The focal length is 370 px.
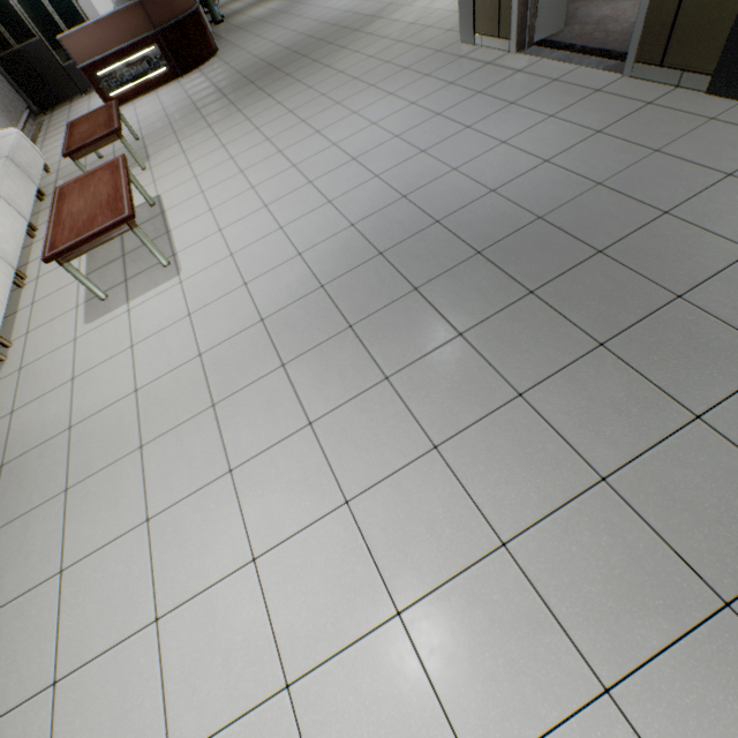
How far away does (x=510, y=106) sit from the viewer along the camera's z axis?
3490 millimetres

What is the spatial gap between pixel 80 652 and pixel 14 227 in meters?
4.79

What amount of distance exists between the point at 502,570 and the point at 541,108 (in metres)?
3.79

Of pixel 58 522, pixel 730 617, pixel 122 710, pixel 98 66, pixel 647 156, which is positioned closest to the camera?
pixel 730 617

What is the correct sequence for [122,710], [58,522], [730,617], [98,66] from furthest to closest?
[98,66]
[58,522]
[122,710]
[730,617]

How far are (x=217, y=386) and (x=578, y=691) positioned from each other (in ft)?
7.43

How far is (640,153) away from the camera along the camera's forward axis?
2.63 m

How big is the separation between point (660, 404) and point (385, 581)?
4.71 feet

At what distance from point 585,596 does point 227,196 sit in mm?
4393

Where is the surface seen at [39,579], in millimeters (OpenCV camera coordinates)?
(-1740, 1112, 1950)

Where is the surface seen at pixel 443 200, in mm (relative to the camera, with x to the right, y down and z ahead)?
(590, -1340, 2928)

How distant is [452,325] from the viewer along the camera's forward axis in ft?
7.20

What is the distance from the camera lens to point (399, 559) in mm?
1565

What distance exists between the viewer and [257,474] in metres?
1.97

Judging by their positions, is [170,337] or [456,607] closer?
[456,607]

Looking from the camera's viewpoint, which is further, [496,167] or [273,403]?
[496,167]

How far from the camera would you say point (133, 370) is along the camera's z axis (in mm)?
2721

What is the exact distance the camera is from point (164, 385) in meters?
2.54

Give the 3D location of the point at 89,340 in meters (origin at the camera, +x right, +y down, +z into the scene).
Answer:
(-2.34, -0.24, 3.09)

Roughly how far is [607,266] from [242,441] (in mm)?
2339

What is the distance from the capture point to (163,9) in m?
6.93

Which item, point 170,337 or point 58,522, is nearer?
point 58,522

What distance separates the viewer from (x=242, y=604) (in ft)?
5.33
